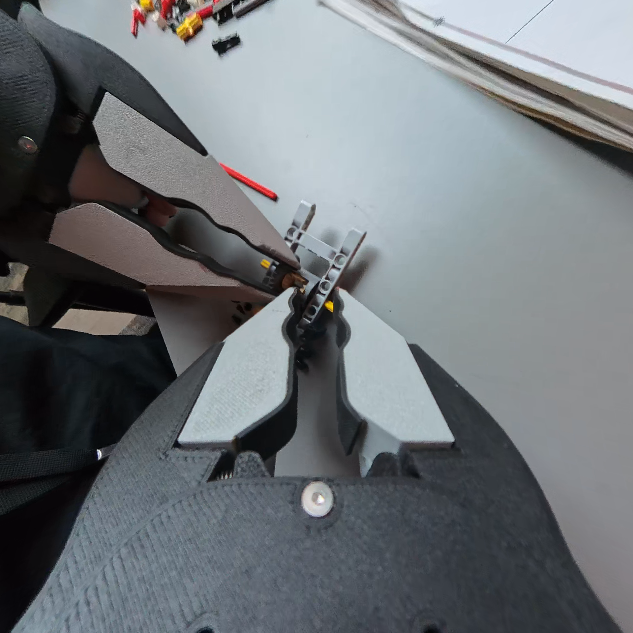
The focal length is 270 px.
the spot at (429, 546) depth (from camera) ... 4.4 centimeters
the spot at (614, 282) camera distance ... 10.7 centimeters
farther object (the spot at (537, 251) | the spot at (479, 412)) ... the spot at (537, 251)
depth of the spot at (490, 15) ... 12.9 centimeters
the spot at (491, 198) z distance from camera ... 12.8 centimeters
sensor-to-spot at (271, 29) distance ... 19.9 centimeters
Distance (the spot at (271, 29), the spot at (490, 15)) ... 15.3 centimeters
